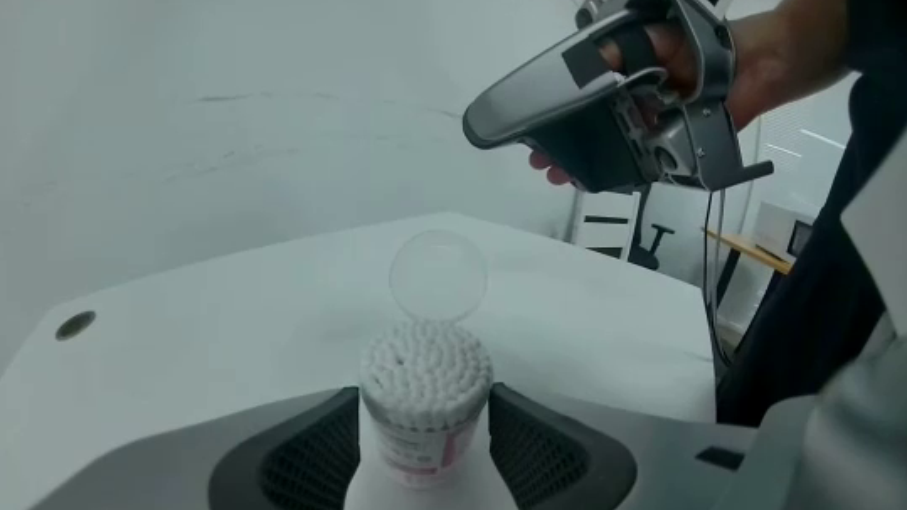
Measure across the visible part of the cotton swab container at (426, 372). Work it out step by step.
True size ≈ 4.7 cm
Edges: (362, 359), (488, 359)
Size in the image = 488 − 362 = 126 px
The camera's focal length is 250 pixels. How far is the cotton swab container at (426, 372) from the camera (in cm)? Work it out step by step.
Distance from the camera = focal length × true size / size in the image = 250 × 4.7 / 126 = 9.3 cm
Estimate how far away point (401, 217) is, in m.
0.84
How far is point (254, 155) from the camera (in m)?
0.51
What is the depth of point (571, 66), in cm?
9.2
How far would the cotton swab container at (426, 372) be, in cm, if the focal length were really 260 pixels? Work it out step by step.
Distance from the camera = focal length × true size / size in the image = 260 × 4.7 / 126 = 9.7 cm
